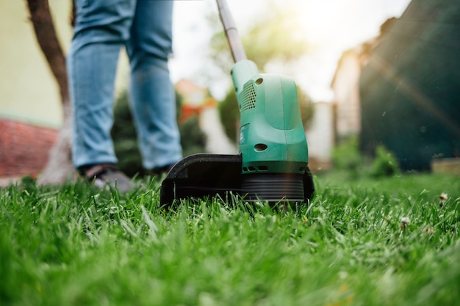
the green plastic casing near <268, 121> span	0.21 m
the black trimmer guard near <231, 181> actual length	0.28 m
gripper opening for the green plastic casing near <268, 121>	0.11 m
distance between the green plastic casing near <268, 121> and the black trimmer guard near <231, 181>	0.14 m
